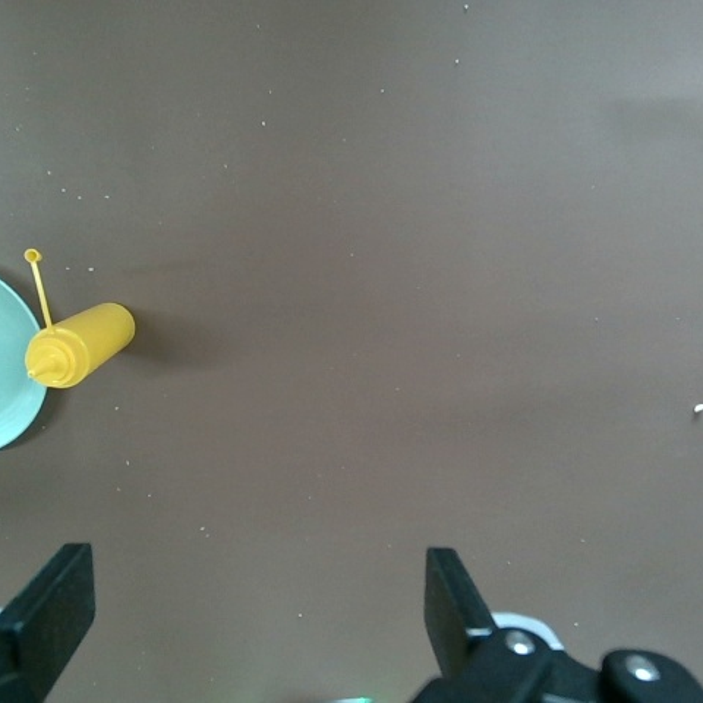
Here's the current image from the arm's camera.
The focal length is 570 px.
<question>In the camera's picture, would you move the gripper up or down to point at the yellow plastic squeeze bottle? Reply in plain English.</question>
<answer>In the camera picture, the vertical way to aim at the yellow plastic squeeze bottle is up.</answer>
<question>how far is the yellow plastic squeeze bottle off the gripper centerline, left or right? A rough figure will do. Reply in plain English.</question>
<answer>To line the gripper up with the yellow plastic squeeze bottle, it needs to move 16 centimeters left.</answer>
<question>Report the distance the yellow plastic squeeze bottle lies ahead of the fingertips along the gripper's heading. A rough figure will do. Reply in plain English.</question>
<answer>Depth-wise, along the approach, the yellow plastic squeeze bottle lies in front of the fingers by 26 centimeters.</answer>
